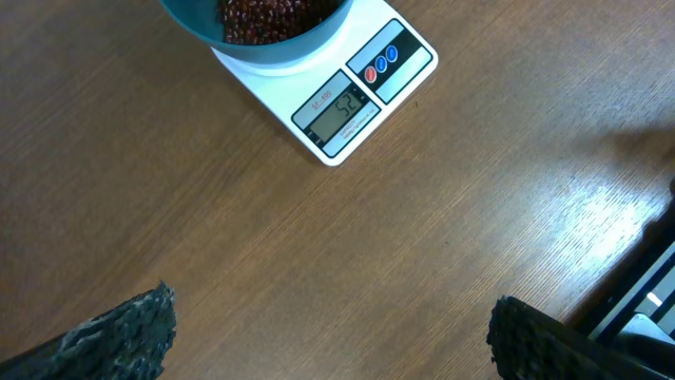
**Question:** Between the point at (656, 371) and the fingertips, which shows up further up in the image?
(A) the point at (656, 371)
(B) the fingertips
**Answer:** (B)

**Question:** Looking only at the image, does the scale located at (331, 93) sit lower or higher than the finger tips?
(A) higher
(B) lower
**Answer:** (A)

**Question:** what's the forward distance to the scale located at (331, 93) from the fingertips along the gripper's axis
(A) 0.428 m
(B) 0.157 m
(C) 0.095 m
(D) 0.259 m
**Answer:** (D)

